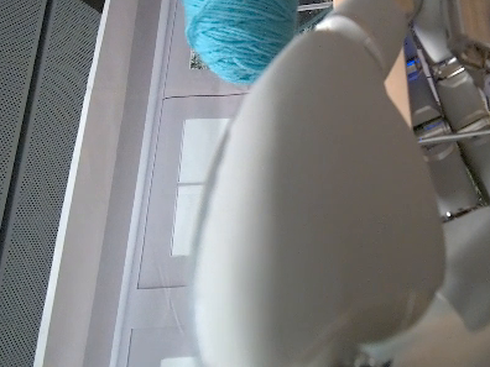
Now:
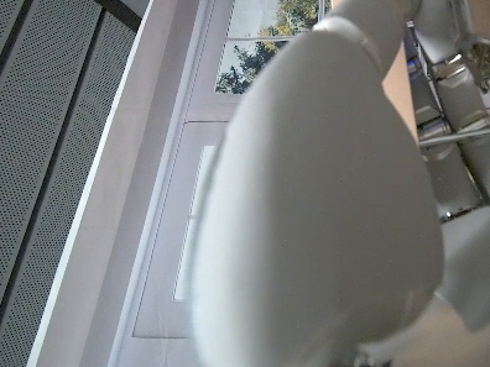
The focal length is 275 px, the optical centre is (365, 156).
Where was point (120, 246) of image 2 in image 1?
[115, 215]
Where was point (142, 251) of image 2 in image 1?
[137, 217]
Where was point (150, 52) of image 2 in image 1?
[119, 30]
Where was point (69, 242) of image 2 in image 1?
[65, 214]
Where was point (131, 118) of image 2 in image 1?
[109, 96]
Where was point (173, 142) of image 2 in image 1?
[154, 118]
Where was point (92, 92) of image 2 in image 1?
[52, 71]
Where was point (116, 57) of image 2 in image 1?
[74, 34]
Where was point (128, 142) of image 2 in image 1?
[108, 120]
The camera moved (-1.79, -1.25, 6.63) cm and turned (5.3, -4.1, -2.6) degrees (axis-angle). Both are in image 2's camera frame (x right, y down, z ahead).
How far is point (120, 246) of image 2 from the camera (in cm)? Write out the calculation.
In image 1: (115, 215)
Lens distortion: small, but non-square pixels can throw off triangulation
Estimated depth ≈ 47.1 cm
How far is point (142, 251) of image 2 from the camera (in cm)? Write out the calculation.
In image 1: (137, 217)
Lens distortion: small, but non-square pixels can throw off triangulation
Estimated depth ≈ 46.1 cm
